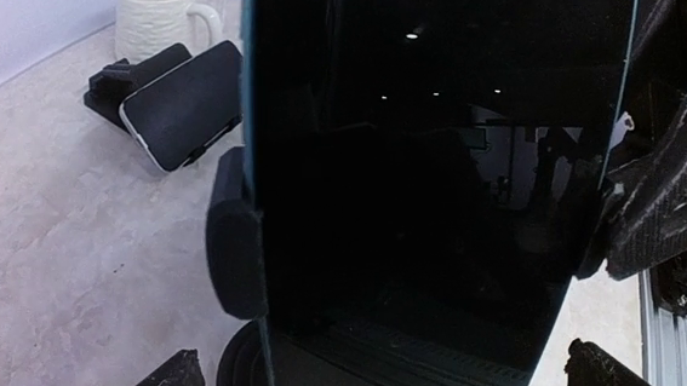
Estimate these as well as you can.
### How much farther forward along the gripper's pointing direction is the white mug at (162, 11) than the fingertips? Answer in a sentence.
Along the tool axis, the white mug at (162, 11) sits beyond the tool tip by 0.34 m.

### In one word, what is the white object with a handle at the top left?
Mug

### Tell me the horizontal and vertical moves to align the end effector with the white mug at (162, 11). Answer in a sentence.
Along its own axes, the gripper should go toward the white mug at (162, 11) by 0.22 m left and 0.06 m up.

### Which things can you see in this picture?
A white mug, a phone against a black stand, and a large glossy black panel over a pale mottled surface.

### Q: fingertip offset to the phone at (440, 151) in gripper frame? Answer in a sentence.
The fingertips will meet the phone at (440, 151) after a gripper-frame move of 0.01 m right, 0.06 m up and 0.00 m forward.

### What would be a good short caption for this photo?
Glossy dark panel above a pale countertop

